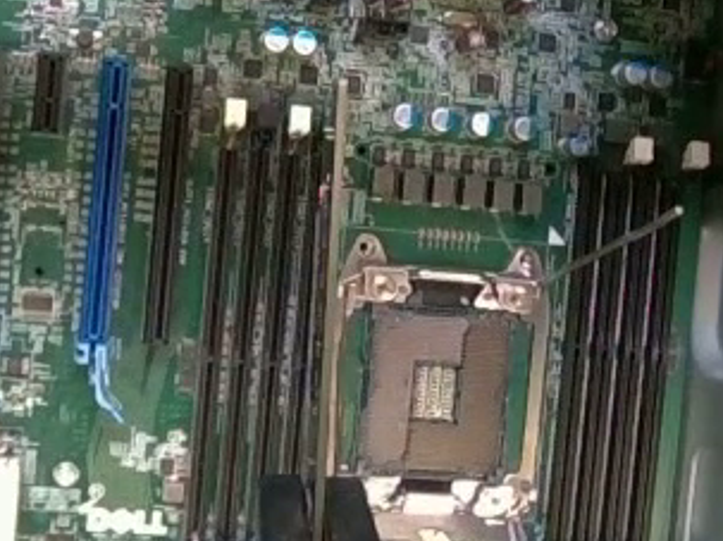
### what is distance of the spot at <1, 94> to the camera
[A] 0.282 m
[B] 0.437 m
A

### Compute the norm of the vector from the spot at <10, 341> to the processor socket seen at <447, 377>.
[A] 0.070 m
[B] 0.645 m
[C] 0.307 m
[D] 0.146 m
D

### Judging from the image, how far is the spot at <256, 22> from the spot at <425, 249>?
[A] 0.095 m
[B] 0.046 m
A

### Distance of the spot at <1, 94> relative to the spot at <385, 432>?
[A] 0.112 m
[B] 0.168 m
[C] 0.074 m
B

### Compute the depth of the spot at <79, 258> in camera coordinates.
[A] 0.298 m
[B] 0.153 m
A

